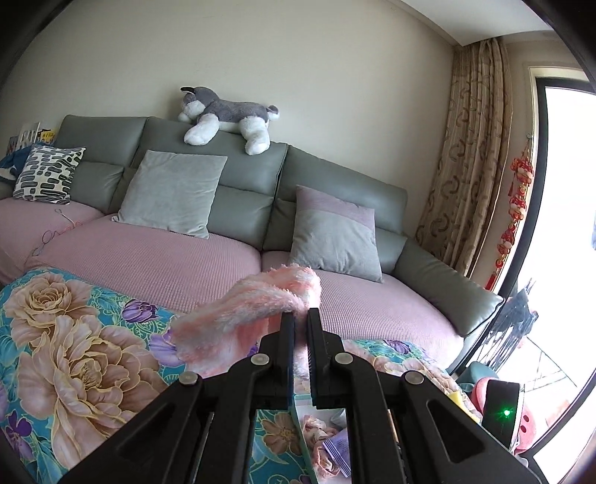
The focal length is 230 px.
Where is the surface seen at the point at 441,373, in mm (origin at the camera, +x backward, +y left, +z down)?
(-425, -352, 286)

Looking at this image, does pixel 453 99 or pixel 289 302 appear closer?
pixel 289 302

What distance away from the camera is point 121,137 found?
0.812 meters

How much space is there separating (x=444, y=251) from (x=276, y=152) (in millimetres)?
1200

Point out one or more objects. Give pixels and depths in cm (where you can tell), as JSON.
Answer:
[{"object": "plush husky", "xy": [224, 115], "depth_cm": 94.4}, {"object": "floral tablecloth", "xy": [75, 357]}, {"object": "grey sofa", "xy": [242, 194], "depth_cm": 98.3}, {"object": "fluffy pink cloth", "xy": [246, 313], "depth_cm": 12.1}]

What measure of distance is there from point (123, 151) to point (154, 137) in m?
0.194

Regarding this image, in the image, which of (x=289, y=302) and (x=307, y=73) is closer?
(x=289, y=302)

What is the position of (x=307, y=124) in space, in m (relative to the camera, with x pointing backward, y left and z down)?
(-1.194, -0.064, -0.780)

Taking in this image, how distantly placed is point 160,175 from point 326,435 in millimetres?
963

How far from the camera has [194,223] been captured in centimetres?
77.8

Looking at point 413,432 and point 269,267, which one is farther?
point 269,267

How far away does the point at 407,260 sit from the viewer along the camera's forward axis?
45.02 inches

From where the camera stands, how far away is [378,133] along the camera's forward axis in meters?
1.283

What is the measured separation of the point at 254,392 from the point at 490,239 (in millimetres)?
1438

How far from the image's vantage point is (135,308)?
0.358 metres

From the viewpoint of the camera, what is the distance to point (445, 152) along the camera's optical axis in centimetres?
133.5

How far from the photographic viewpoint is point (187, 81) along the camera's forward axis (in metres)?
0.948

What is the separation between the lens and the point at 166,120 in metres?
0.890
